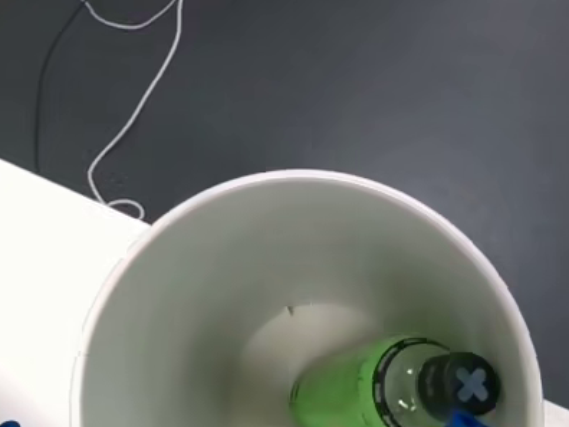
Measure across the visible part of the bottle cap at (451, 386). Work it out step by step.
True size ≈ 3.6 cm
Edges: (418, 391), (499, 379)
Apparent size = √((499 - 418)² + (391 - 379)²) = 82 px
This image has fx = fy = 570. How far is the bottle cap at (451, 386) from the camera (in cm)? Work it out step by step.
Depth = focal length × true size / apparent size = 570 × 3.6 / 82 = 25.0 cm
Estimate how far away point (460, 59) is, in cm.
127.8
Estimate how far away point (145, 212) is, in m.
1.348
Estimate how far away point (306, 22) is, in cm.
138.7
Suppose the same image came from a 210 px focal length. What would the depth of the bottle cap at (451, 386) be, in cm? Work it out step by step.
Depth = focal length × true size / apparent size = 210 × 3.6 / 82 = 9.2 cm
